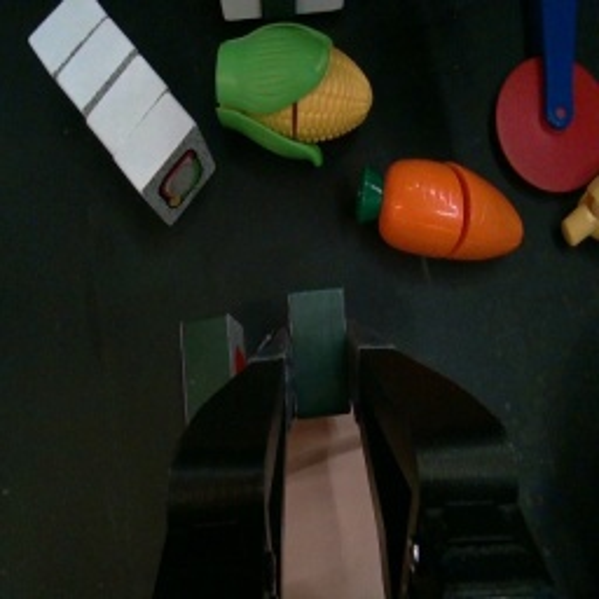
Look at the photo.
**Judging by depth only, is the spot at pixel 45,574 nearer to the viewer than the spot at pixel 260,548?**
no

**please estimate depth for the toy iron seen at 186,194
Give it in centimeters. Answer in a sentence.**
I can't tell, because I don't see any toy iron.

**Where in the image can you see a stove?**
This photo doesn't show any stove.

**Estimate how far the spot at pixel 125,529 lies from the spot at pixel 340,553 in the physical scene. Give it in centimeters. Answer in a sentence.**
It's about 10.5 cm.

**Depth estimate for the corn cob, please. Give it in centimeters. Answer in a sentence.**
The camera is 17.3 cm from the corn cob.

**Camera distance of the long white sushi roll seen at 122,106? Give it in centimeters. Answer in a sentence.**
Its depth is about 17.0 cm.

